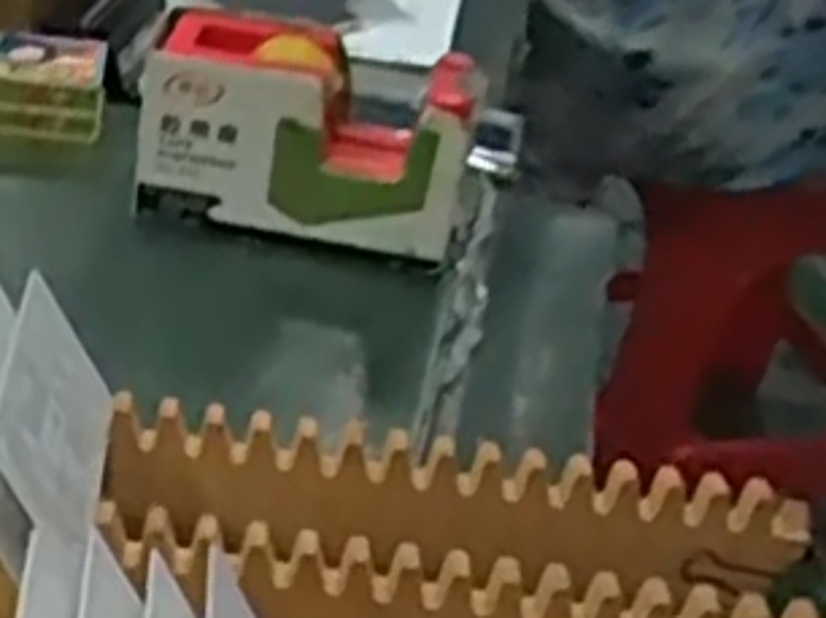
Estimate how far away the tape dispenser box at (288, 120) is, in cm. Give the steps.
Opposite edges: (139, 103), (466, 160)
Physical span ≈ 14.1 cm
Span in the image = √((466 - 139)² + (160 - 103)²) = 332 px
Focal length ≈ 1580 px
Depth = focal length · physical span / span in the image = 1580 · 14.1 / 332 = 67.1 cm
